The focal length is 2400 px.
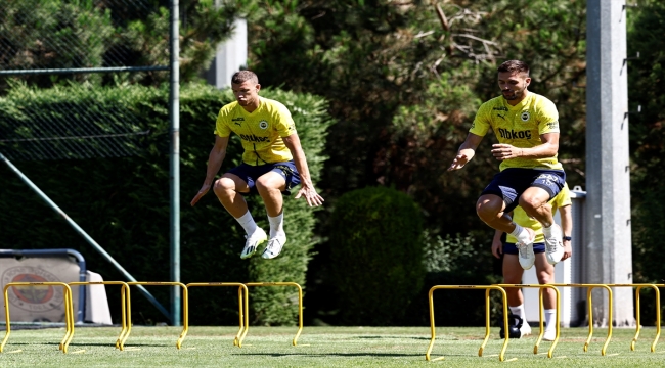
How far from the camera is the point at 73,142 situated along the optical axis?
3206 centimetres

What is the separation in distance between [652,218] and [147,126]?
7.74 metres

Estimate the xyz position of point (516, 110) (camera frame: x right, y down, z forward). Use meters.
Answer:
(1.53, -0.61, 19.97)

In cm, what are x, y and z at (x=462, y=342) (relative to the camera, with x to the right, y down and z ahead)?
(121, 148, 2230)

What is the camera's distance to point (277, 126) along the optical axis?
68.8ft

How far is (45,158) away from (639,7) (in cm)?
1238

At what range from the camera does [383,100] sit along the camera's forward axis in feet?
132

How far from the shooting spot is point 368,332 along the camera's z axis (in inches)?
1051

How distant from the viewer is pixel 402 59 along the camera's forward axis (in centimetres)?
3959

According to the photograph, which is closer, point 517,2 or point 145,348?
point 145,348

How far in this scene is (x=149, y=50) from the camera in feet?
111

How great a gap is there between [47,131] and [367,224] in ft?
18.6

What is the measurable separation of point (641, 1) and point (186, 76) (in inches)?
342

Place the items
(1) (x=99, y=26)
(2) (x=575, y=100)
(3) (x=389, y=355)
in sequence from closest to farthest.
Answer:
(3) (x=389, y=355), (1) (x=99, y=26), (2) (x=575, y=100)

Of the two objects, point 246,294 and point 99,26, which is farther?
point 99,26

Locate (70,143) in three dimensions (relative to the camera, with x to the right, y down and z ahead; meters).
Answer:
(-3.50, -0.54, 32.09)

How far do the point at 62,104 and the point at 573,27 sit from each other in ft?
33.6

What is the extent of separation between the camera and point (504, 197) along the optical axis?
19812 mm

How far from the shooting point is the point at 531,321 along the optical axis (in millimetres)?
30719

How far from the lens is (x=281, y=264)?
31844 millimetres

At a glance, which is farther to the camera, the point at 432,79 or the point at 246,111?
the point at 432,79

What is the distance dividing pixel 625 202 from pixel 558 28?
27.3ft

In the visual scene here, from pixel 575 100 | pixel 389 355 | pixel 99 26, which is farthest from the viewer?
pixel 575 100
